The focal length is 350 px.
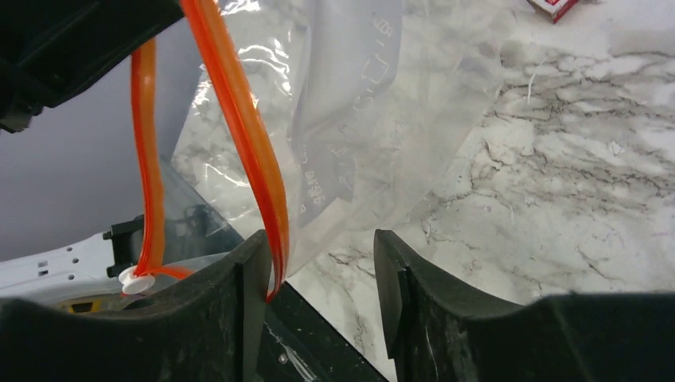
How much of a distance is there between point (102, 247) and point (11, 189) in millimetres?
291

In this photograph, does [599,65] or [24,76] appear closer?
[24,76]

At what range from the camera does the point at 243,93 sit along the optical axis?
116 mm

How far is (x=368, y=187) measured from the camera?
376mm

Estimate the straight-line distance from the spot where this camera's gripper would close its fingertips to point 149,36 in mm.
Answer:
135

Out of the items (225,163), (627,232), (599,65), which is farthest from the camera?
(225,163)

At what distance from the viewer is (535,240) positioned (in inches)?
10.77

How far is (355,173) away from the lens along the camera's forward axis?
15.25 inches

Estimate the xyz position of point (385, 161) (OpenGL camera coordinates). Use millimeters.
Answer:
(48, 33, -367)

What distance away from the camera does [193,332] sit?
6.4cm

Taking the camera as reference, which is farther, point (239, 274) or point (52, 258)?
point (52, 258)

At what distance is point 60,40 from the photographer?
0.158 m

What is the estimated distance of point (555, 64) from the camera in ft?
0.913

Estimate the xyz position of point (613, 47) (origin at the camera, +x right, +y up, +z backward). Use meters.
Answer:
(0.205, 0.110, -0.256)

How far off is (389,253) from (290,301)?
1.129 ft

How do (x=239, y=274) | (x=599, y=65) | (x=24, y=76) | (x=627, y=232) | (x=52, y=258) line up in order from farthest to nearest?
(x=52, y=258) > (x=599, y=65) > (x=627, y=232) > (x=24, y=76) > (x=239, y=274)

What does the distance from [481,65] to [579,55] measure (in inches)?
2.97

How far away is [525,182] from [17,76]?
33.0 cm

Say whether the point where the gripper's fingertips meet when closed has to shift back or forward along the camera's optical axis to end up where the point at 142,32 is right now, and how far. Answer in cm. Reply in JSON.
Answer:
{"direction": "forward", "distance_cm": 2.2}

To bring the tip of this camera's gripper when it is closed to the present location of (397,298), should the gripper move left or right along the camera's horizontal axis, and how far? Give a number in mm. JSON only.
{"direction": "right", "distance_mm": 22}

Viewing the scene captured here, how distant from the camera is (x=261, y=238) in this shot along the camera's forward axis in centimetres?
12.9

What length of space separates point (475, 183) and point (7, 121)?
31.4cm

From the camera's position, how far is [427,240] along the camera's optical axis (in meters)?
0.329

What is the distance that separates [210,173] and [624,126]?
1.729 ft

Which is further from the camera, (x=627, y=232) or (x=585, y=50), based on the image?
(x=585, y=50)

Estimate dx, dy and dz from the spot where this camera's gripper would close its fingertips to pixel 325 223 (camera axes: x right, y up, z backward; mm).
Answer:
(-11, -17, -257)

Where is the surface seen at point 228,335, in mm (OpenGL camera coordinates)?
(-27, -34, -83)
